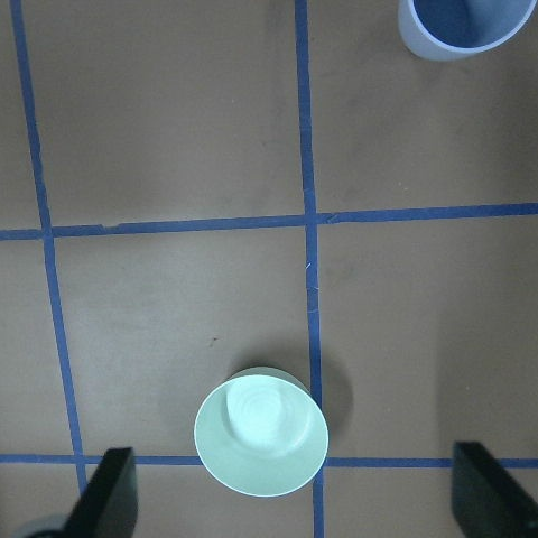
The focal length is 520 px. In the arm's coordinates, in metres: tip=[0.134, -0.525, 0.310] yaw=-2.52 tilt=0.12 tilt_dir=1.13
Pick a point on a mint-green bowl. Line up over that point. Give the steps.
Mint-green bowl: pixel (261, 435)
Where the gripper would land: (304, 278)
Offset right in the image ≈ -0.042 m
Offset up in the image ≈ -0.155 m
Image right, in the arm's axes = (cos(yaw), sin(yaw)) = (cos(-2.52), sin(-2.52)) = (-0.813, -0.582)
Image up, in the arm's axes = (-sin(yaw), cos(yaw)) = (0.582, -0.813)
Move = offset right · image right + offset up · image up = -0.042 · (-0.813, -0.582) + (-0.155) · (0.582, -0.813) = (-0.056, 0.150) m
Goal = tip + move = (0.134, -0.525) + (-0.056, 0.150) = (0.078, -0.375) m
Length of the move = √((-0.056)² + 0.150²) = 0.160 m
Already lined up (within 0.02 m)? 0.160 ≥ 0.02, so no
